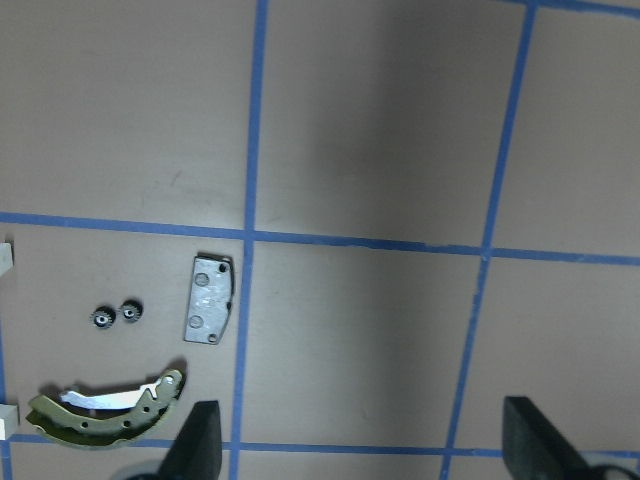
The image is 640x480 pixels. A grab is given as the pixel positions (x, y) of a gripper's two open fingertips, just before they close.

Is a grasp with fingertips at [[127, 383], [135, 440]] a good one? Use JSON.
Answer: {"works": true}

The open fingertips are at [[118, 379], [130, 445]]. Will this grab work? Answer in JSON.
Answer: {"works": true}

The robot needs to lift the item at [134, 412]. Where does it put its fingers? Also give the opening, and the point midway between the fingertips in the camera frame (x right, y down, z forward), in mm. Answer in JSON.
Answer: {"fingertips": [[97, 379], [127, 447]], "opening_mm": 89, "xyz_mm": [-226, 187, 494]}

